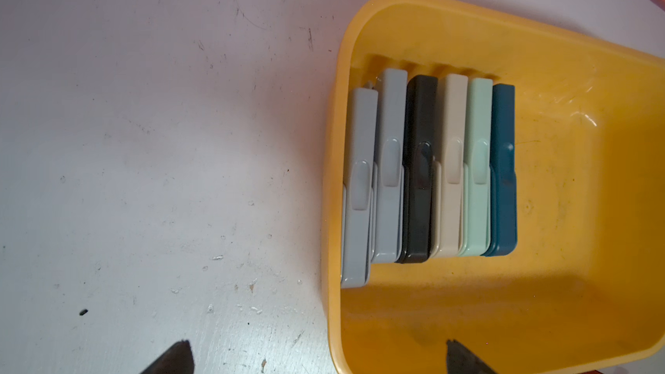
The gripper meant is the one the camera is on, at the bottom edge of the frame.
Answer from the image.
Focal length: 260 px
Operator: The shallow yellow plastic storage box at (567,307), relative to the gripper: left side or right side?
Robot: right
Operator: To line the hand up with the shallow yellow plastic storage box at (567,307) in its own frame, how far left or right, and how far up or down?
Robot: right: 10.9 inches, down: 5.2 inches
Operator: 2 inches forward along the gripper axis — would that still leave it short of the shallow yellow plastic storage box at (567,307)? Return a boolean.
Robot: true
